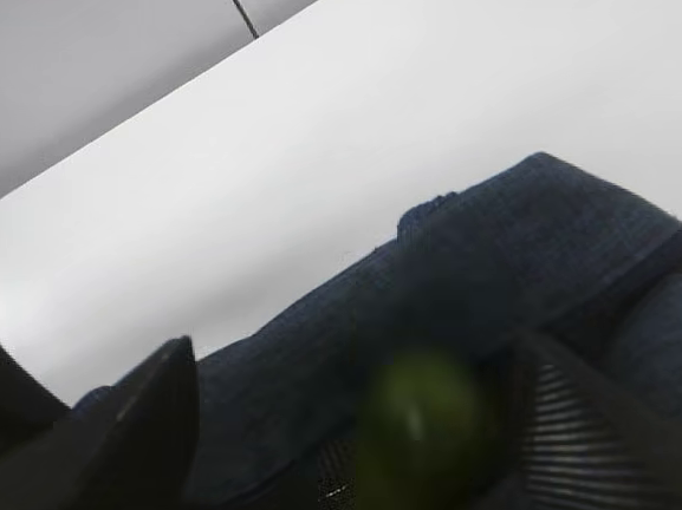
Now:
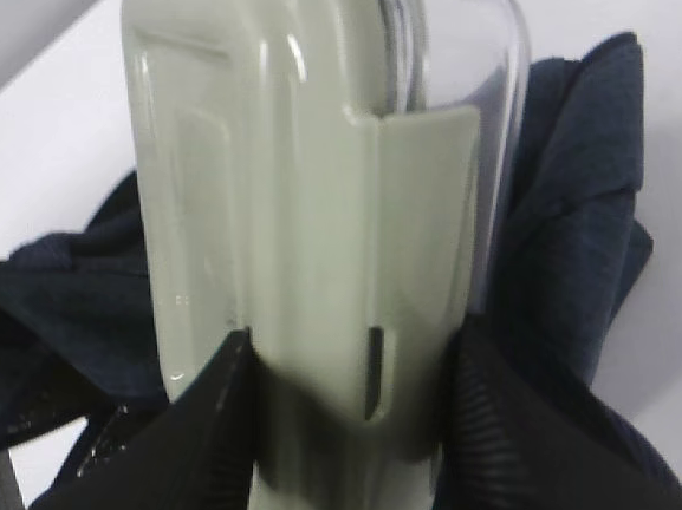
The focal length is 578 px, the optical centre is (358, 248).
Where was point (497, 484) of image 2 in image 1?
on the gripper
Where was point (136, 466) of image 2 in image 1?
on the gripper
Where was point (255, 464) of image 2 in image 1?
on the gripper
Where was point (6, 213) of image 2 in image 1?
[75, 292]
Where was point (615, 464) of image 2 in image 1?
on the gripper
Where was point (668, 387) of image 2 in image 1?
out of view
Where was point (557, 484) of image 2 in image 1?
on the gripper
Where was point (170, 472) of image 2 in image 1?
on the gripper
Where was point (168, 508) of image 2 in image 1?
on the gripper
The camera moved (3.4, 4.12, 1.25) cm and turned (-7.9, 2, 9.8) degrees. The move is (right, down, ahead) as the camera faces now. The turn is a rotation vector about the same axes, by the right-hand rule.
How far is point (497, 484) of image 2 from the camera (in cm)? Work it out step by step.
In image 1: it moves with the camera, so can't triangulate
Depth by eye ≈ 8.1 cm
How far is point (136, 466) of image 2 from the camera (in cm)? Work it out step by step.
In image 1: it moves with the camera, so can't triangulate
Depth by eye ≈ 7.3 cm
